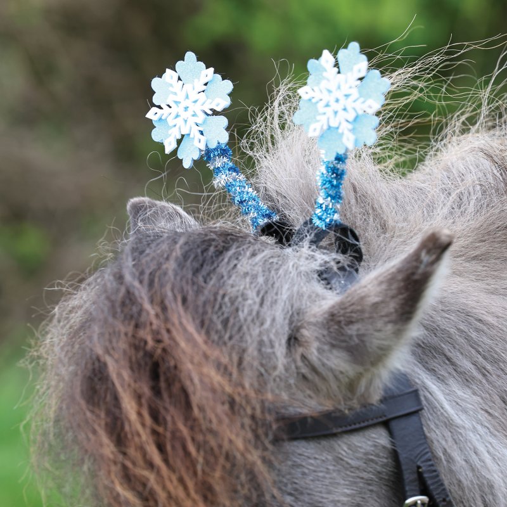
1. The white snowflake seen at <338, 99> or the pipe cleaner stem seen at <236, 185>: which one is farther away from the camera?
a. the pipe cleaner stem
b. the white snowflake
a
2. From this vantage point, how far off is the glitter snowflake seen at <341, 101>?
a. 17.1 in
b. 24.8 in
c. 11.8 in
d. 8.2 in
b
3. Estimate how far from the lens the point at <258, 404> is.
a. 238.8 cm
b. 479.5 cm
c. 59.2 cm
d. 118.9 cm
c
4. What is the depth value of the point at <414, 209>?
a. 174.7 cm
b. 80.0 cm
b
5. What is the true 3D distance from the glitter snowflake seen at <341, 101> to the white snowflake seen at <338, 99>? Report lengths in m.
0.003 m
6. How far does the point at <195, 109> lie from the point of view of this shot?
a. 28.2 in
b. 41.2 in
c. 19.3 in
a
